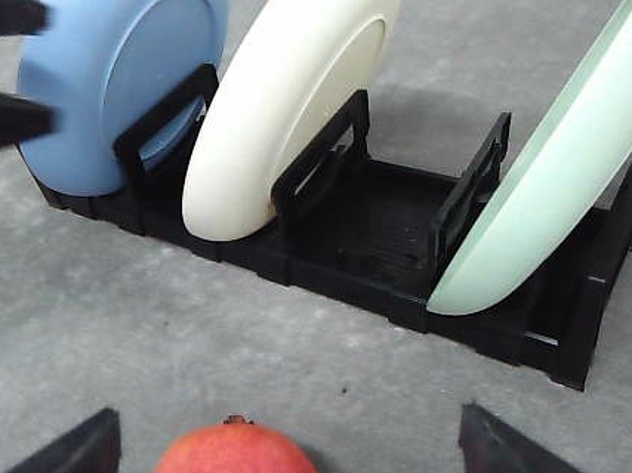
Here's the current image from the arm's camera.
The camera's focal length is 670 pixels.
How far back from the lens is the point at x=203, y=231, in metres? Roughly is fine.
0.37 m
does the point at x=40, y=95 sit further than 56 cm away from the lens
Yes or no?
no
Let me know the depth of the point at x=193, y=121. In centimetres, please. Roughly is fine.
50 cm
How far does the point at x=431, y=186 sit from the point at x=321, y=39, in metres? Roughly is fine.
0.17 m
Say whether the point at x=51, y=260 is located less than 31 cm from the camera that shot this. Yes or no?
no
